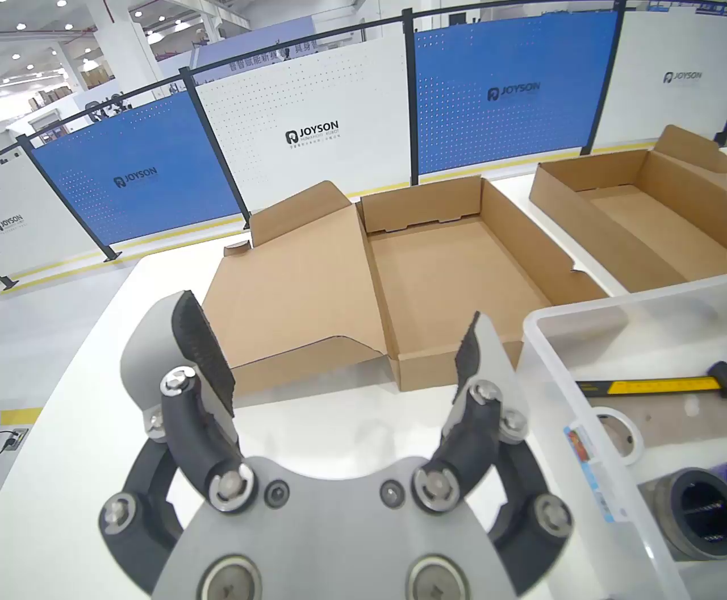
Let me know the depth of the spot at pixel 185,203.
about 2.29 m
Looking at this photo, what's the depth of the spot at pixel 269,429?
about 0.29 m
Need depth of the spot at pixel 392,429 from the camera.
about 0.26 m
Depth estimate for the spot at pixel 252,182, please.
about 2.20 m
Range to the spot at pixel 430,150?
about 2.12 m
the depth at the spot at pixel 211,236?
about 2.38 m
